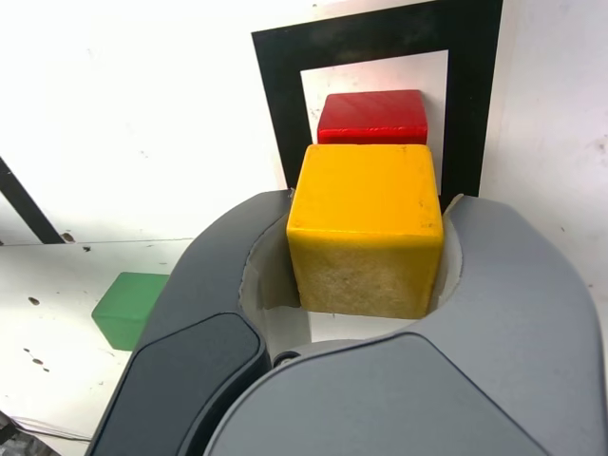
Input: The green cube at column 134, row 305 — depth? Give it in millimeters.
Output: 243
Input: Estimate how far the yellow cube at column 366, row 222 lies from the green cube at column 134, row 305 in the physical scene. Give it in millimeters.
Output: 203
Input: How far into the scene is pixel column 465, row 294, counting from the camera? Give it in millimeters.
Output: 69
Input: Which is more close to camera, the red cube at column 373, row 117 or the yellow cube at column 366, row 222?
Output: yellow cube
